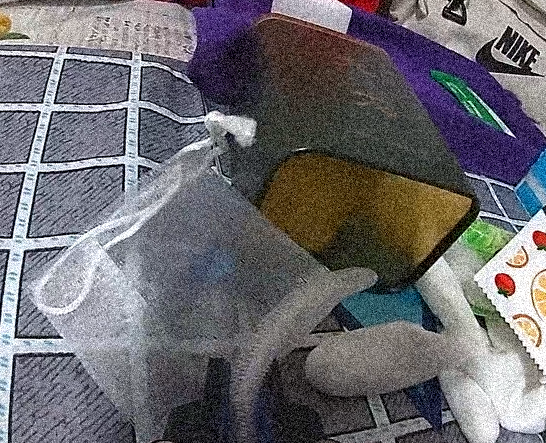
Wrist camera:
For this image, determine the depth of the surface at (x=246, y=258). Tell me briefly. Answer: It's 13.7 centimeters away.
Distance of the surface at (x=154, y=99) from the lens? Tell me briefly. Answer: About 19.5 centimeters.
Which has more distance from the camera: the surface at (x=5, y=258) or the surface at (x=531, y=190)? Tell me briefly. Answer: the surface at (x=531, y=190)
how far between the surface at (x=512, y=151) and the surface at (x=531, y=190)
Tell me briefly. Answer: That's roughly 3.7 centimeters.
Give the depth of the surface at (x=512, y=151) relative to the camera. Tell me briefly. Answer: The camera is 28.0 centimeters from the surface at (x=512, y=151).
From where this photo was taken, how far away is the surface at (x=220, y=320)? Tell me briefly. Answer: 13.1 centimeters, roughly.
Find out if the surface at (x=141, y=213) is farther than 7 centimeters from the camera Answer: yep
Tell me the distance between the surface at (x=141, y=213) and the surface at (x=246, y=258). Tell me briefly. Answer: It comes to 4.1 centimeters.
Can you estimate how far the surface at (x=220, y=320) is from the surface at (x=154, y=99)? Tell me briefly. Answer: Somewhere around 12.2 centimeters.
